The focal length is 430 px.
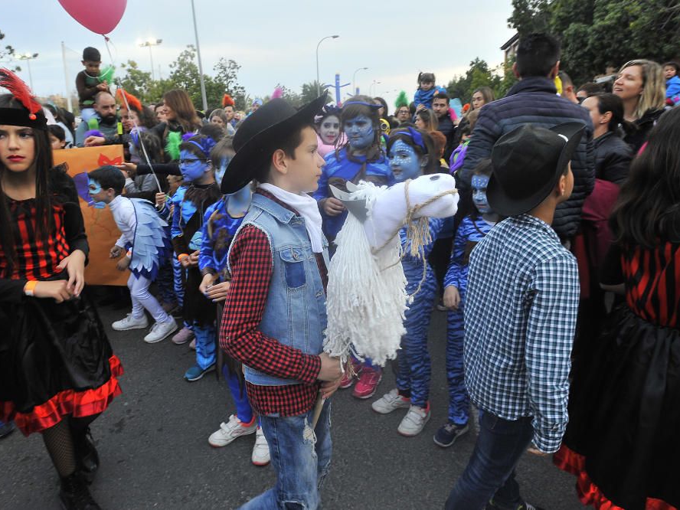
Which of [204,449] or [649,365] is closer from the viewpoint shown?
[649,365]

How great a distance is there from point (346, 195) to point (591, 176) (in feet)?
5.67

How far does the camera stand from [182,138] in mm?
5194

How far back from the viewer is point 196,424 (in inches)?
120

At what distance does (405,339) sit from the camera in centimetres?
282

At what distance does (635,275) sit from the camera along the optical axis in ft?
5.90

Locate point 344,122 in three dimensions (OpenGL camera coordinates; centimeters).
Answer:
(4, 103, -335)

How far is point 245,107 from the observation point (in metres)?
24.1

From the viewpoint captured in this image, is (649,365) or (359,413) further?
(359,413)

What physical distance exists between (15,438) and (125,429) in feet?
2.39

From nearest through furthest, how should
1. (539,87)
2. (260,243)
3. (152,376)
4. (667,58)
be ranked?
(260,243)
(539,87)
(152,376)
(667,58)

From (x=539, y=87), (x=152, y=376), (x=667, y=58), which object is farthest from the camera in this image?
(x=667, y=58)

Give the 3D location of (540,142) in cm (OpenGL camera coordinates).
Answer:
(70, 39, -152)

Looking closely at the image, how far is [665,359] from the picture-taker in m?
1.65

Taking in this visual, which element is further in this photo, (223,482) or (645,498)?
(223,482)

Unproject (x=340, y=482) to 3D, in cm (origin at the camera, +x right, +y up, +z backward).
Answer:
(0, -131, -246)

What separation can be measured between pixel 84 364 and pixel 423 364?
78.2 inches

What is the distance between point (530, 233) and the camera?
5.22 feet

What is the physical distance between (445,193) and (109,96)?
597 centimetres

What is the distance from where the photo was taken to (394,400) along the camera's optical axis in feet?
10.3

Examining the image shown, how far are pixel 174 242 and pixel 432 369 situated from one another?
2.44m

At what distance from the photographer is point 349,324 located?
1.40m

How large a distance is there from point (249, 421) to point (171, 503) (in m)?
0.66
